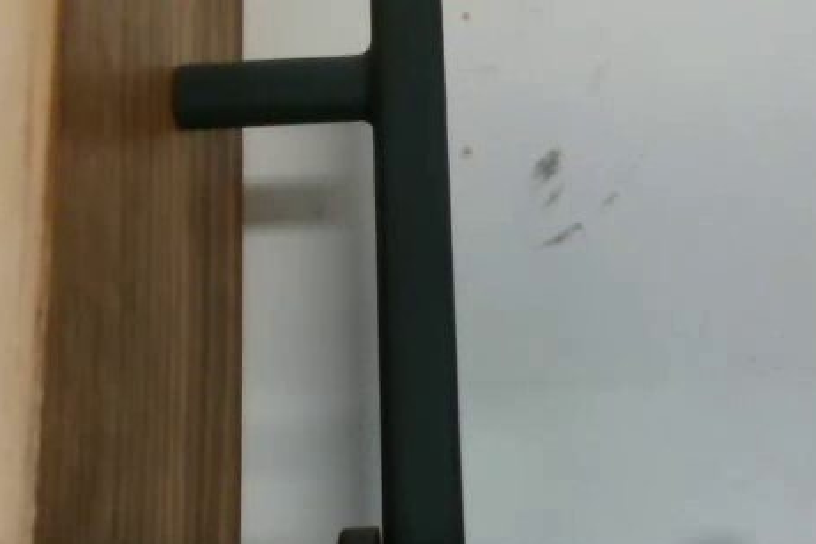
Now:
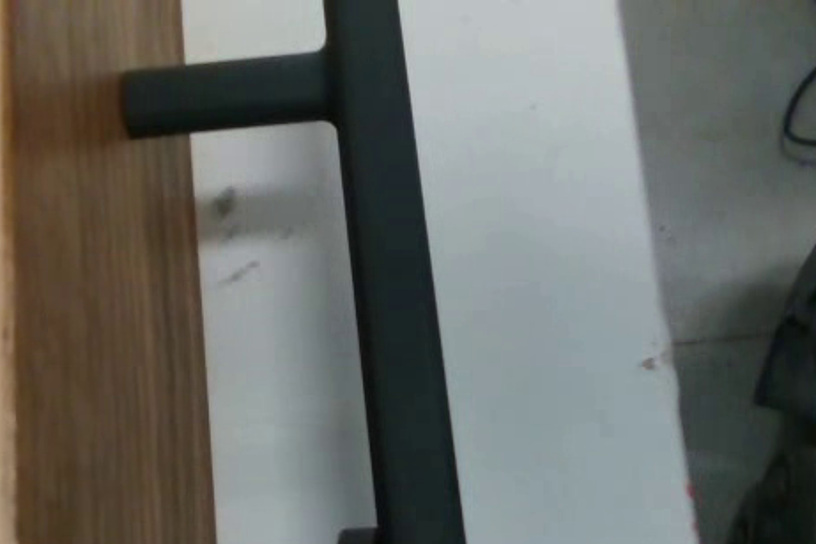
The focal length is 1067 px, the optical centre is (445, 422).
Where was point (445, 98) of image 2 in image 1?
[777, 72]
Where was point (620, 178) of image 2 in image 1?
out of view
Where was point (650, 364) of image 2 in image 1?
out of view
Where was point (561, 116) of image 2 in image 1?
out of view
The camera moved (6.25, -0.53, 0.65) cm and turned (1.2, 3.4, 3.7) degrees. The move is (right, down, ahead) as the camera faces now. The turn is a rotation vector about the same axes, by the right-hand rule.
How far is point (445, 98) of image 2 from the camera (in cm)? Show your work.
Same point in image 1: (777, 72)
Lens distortion: small
With the camera's turn undone = (777, 72) rotated by (-1.2, -3.4, -3.7) degrees = (685, 84)
Shift in x = 685 − 445 = 240 px
Pixels from centre = 685 − 445 = 240 px
Depth = (focal length × move right − pixels from centre × move ahead) ÷ shift = (1067 × 6.25 − 240 × 0.65) ÷ 240 = (6668.75 − 156) ÷ 240 = 6512.75 ÷ 240 = 27.1 cm
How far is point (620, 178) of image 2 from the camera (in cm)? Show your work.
Same point in image 1: out of view, so can't triangulate
Depth ≈ 26.7 cm
